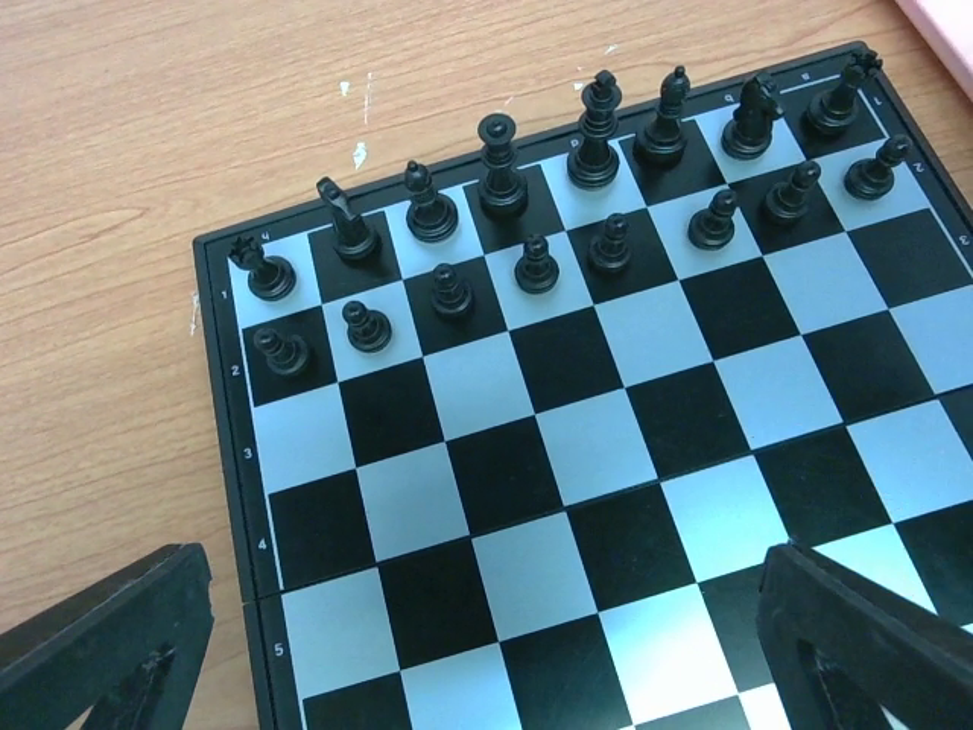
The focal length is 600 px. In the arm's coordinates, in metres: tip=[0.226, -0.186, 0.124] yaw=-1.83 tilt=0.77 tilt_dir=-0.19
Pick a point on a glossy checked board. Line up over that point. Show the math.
Glossy checked board: pixel (508, 517)
Where the gripper would land: (507, 577)
Gap right in the image ≈ 0.001 m
Gap up in the image ≈ 0.018 m
Image right, in the arm's axes = (cos(yaw), sin(yaw)) = (cos(-1.83), sin(-1.83)) = (-0.256, -0.967)
Image up, in the arm's axes = (-sin(yaw), cos(yaw)) = (0.967, -0.256)
Move = gap right × image right + gap up × image up = 0.001 × (-0.256, -0.967) + 0.018 × (0.967, -0.256) = (0.017, -0.006) m
New position = tip + move = (0.226, -0.186) + (0.017, -0.006) = (0.243, -0.192) m
Length of the move = √(0.017² + (-0.006)²) = 0.018 m
Lined up to begin with (within 0.02 m)? 0.018 < 0.02, so yes
